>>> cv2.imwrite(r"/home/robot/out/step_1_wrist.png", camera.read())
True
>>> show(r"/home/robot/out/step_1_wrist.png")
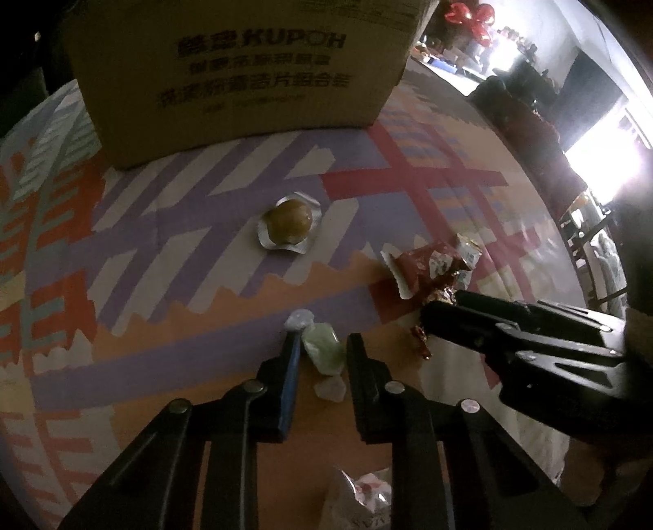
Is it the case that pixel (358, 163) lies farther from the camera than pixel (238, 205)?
yes
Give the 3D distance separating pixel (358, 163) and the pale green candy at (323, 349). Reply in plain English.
About 5.7 inches.
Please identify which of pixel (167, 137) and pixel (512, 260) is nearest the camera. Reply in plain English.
Going with pixel (167, 137).
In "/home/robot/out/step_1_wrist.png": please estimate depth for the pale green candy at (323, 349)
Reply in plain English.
It's about 4.6 inches away.
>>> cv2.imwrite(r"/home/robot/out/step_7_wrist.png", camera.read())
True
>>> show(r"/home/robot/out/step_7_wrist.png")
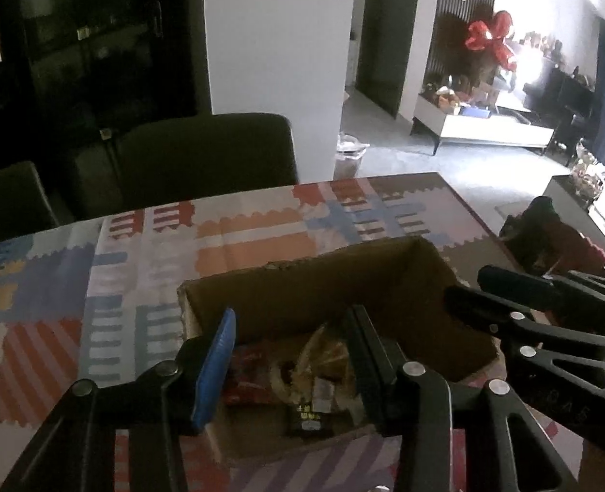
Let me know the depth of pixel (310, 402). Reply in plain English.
About 11.2 inches.
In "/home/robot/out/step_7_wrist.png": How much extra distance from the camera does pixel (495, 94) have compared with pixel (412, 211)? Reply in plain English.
Close to 56.3 inches.
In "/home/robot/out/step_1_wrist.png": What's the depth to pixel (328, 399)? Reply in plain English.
4.7 inches or so.
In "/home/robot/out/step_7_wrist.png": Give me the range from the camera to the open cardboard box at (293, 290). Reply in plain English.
Estimated at 10.7 inches.
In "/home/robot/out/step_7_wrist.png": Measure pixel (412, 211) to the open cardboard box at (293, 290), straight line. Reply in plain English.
Around 14.3 inches, point to point.
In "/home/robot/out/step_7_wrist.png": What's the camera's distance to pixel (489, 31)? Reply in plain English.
Depth: 62.6 inches.
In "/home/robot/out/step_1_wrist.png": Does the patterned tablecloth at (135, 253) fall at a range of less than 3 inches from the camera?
no
